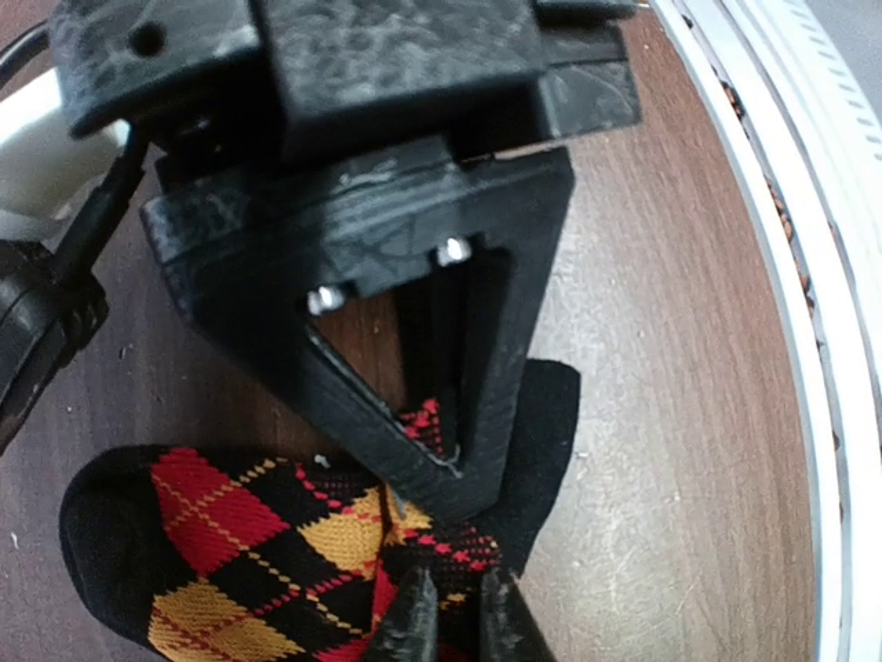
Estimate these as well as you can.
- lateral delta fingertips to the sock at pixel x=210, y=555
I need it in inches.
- Approximately 2.7 inches left.
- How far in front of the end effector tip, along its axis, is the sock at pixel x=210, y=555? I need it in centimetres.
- About 1.0 centimetres.
